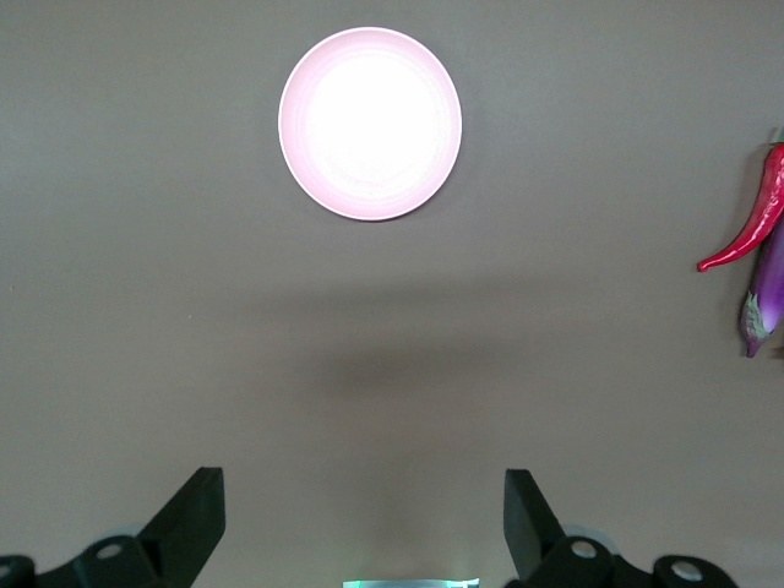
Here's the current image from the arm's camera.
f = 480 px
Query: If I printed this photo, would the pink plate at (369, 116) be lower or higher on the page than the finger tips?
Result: Higher
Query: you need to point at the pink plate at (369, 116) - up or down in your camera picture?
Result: Up
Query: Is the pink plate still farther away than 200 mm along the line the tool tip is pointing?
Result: Yes
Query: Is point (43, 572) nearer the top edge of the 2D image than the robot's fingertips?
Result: No
